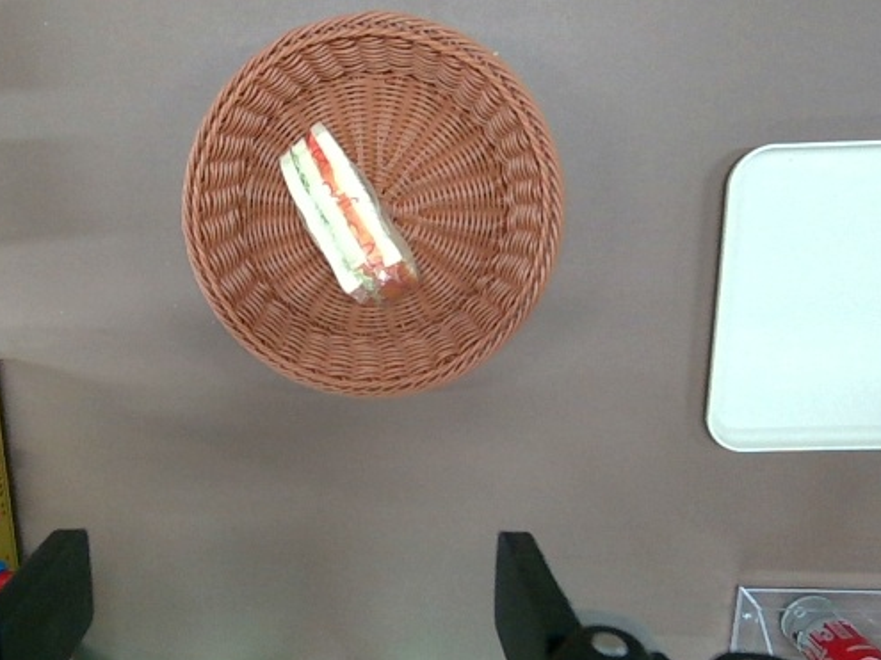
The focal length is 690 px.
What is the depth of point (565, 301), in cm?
59.2
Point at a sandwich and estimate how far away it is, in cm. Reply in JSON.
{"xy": [346, 216], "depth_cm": 48.4}
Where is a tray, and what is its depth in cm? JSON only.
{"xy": [817, 301], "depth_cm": 58.0}
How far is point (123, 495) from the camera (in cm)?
66.0
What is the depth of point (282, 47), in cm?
50.3
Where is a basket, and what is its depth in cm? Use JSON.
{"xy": [241, 294], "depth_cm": 57.0}
